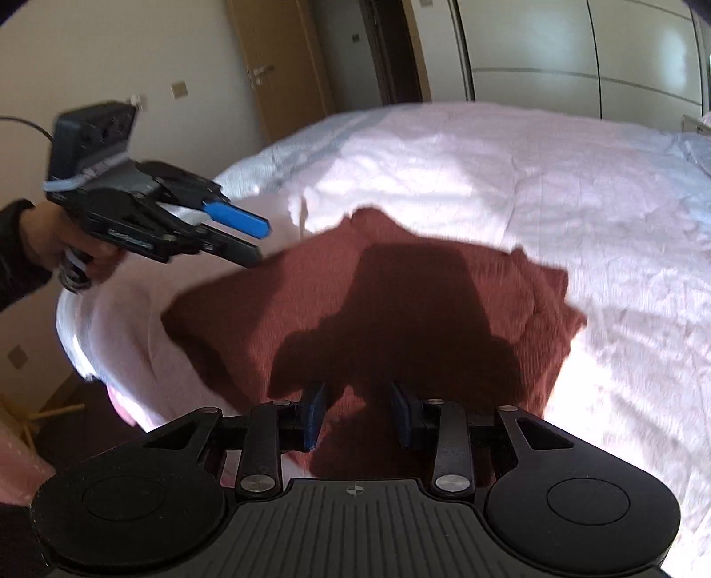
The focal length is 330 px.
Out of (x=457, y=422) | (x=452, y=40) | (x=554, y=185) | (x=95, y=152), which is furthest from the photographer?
(x=452, y=40)

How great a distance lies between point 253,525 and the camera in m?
0.04

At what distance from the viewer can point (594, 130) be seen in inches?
28.22

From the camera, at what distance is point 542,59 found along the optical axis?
1.30m

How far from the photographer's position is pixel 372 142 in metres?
0.77

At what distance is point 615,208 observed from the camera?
0.38 meters

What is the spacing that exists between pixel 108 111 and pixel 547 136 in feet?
2.98

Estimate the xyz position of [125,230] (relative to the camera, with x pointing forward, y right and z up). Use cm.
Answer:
(18.3, -16.1, 5.5)

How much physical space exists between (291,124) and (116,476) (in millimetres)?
2217

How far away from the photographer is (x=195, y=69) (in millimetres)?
1260

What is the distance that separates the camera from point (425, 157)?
64.0 centimetres

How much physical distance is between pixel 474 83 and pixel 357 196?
180.0cm

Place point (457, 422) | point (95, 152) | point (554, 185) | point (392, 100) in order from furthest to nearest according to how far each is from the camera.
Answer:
point (392, 100)
point (554, 185)
point (95, 152)
point (457, 422)

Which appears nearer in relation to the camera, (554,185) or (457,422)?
(457,422)

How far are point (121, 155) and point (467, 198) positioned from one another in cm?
46.1

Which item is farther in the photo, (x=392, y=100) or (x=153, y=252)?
(x=392, y=100)

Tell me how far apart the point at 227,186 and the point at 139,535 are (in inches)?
32.48

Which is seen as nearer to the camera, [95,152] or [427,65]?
[95,152]

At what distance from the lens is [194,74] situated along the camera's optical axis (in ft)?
4.17

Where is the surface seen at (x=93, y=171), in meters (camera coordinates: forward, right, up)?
(0.184, -0.212, 0.110)

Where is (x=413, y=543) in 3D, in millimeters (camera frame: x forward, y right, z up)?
(42, 8, -36)

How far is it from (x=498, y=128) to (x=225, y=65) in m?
1.57

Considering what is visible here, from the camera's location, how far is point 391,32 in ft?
6.97
